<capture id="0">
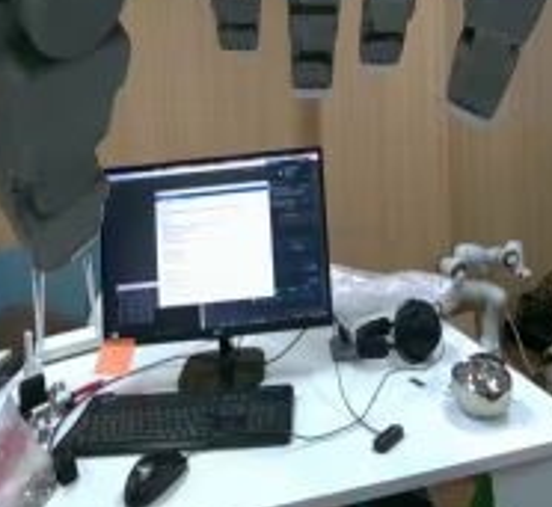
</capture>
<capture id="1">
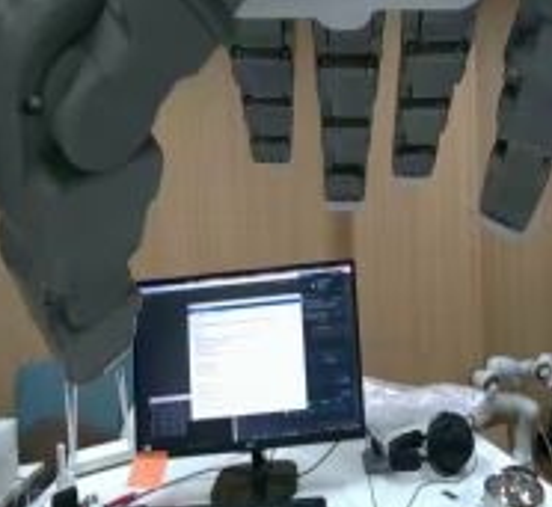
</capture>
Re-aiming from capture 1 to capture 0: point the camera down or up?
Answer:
down
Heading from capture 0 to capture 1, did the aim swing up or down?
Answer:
up
